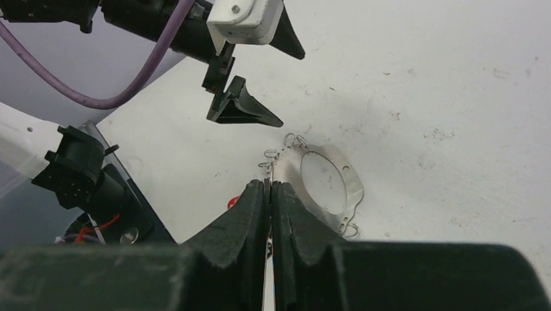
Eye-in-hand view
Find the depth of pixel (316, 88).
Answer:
0.577 m
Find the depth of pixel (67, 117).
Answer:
0.702 m
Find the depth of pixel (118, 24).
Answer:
0.300 m
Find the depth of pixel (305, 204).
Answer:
0.444 m
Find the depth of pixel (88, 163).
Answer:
0.449 m
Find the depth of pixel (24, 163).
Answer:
0.411 m
